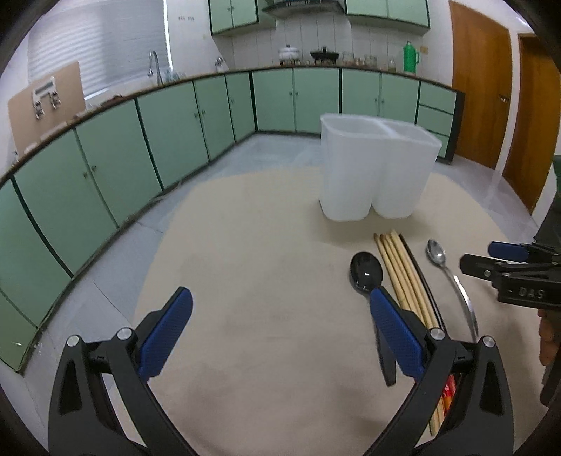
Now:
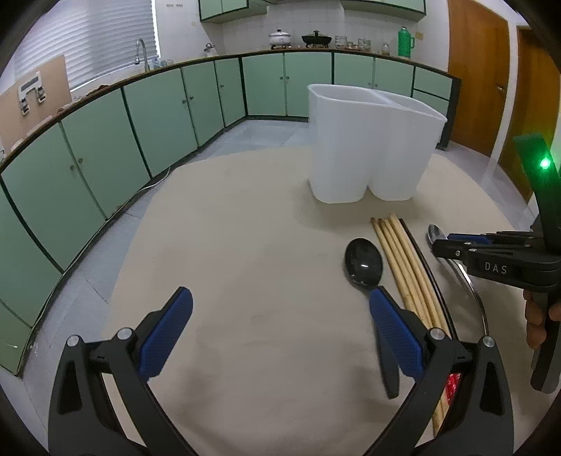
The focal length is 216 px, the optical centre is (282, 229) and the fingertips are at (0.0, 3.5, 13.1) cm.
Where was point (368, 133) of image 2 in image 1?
[372, 160]
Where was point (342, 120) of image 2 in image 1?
[350, 148]
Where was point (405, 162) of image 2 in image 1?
[404, 183]
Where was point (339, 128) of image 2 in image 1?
[348, 155]
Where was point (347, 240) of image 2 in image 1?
[352, 253]
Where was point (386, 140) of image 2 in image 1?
[388, 165]
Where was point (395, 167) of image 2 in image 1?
[396, 188]
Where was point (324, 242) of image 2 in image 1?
[331, 255]
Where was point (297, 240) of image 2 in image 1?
[308, 253]
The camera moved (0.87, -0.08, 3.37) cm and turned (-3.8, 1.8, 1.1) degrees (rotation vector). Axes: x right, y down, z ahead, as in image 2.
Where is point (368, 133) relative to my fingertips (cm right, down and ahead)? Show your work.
Match in image 1: (372, 160)
Lens distortion: too large to triangulate
Estimated depth ≈ 17.4 cm
Right of the camera ≈ 8.0 cm
Down from the camera ≈ -8.9 cm
Offset = (right, down, depth) - fingertips = (8.0, -8.9, 17.4) - (0.0, 3.5, 13.1) = (8.0, -12.4, 4.3) cm
Is that point where the fingertips would close? no
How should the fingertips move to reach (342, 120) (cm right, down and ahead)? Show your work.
Match in image 1: (350, 148)
Lens distortion: too large to triangulate
Estimated depth ≈ 16.9 cm
Right of the camera ≈ 5.3 cm
Down from the camera ≈ -9.7 cm
Offset = (right, down, depth) - fingertips = (5.3, -9.7, 16.9) - (0.0, 3.5, 13.1) = (5.3, -13.2, 3.8) cm
Is that point where the fingertips would close? no
